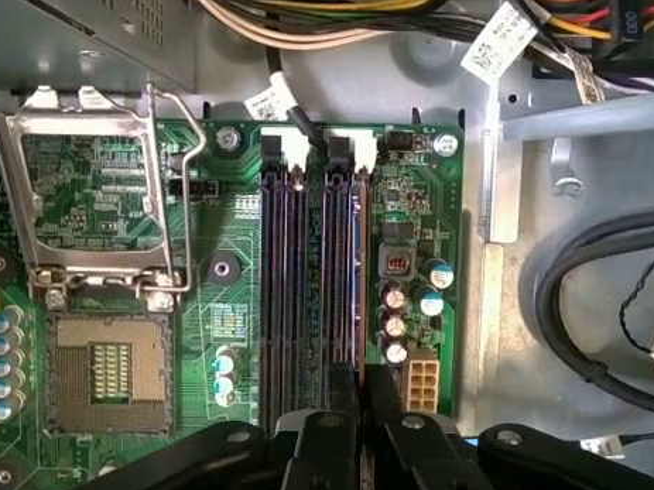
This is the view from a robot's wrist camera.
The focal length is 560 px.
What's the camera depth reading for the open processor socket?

Estimated at 18.8 cm.

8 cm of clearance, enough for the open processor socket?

yes

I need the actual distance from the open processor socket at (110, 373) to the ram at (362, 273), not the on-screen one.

Estimated: 9.3 cm.

